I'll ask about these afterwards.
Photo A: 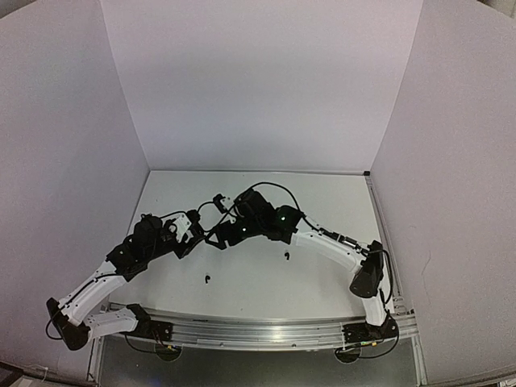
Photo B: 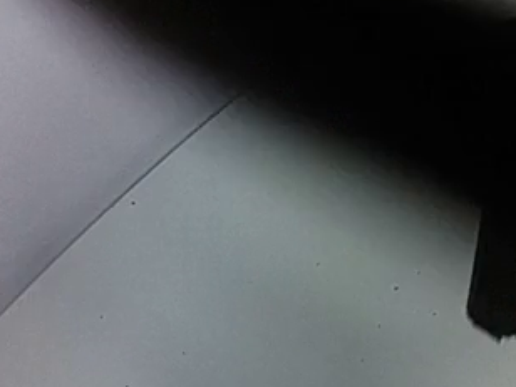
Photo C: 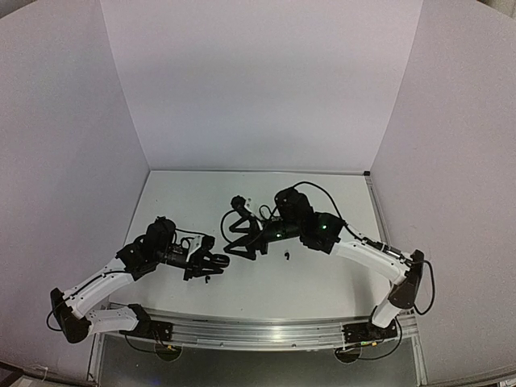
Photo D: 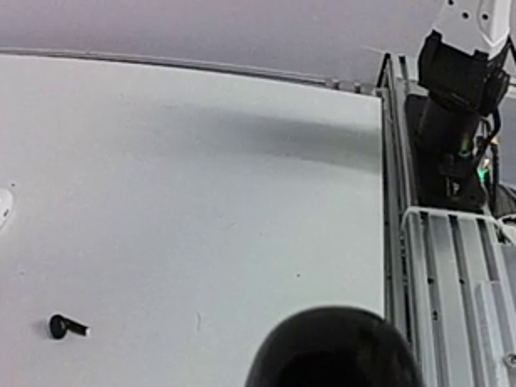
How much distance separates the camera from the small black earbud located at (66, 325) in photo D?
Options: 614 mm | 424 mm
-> 424 mm
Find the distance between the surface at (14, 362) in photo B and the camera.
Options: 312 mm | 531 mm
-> 531 mm
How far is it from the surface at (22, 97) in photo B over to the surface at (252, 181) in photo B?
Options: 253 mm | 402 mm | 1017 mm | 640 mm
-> 253 mm
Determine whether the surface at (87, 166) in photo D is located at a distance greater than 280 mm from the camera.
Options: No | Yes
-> Yes
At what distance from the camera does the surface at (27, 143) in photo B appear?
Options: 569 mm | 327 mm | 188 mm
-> 569 mm
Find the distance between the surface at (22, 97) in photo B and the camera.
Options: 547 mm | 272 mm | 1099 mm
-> 547 mm
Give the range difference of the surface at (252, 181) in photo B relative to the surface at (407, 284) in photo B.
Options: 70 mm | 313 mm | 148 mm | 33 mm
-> 148 mm
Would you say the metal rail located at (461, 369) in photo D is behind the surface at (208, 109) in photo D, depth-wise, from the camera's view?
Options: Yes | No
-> No
